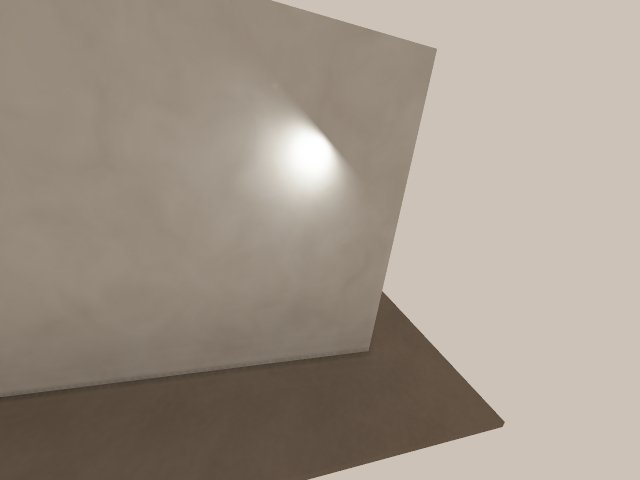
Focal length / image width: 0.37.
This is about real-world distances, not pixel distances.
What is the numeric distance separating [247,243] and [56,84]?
3.793ft

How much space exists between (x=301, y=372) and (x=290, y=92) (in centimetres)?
198.0

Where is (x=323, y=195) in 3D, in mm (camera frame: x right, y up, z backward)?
(23, 298, -1709)

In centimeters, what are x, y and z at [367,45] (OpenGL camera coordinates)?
(27.3, 111.7, -146.7)

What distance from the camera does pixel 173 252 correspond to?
5.158 feet

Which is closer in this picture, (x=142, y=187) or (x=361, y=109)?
(x=142, y=187)

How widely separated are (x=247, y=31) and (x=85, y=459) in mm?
2380

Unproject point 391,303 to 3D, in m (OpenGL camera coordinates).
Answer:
(0.888, -0.789, -3.175)

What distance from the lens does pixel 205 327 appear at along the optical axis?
1810 millimetres

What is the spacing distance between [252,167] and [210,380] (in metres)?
1.555

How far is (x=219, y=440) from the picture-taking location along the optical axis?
1.508 meters

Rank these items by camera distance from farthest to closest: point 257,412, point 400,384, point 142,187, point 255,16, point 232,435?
point 400,384, point 257,412, point 232,435, point 142,187, point 255,16

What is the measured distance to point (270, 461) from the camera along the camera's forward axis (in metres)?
1.439

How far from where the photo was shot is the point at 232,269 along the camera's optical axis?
171.5cm

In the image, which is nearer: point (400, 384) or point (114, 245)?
point (114, 245)

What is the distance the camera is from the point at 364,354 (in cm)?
230.3

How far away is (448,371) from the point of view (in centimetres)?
223.1

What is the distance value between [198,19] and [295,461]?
93.41 inches

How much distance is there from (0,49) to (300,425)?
7.941 feet

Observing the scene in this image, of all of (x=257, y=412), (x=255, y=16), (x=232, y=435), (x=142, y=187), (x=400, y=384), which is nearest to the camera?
(x=255, y=16)

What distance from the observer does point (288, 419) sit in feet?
5.488

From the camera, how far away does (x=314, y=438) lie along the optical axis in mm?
1582
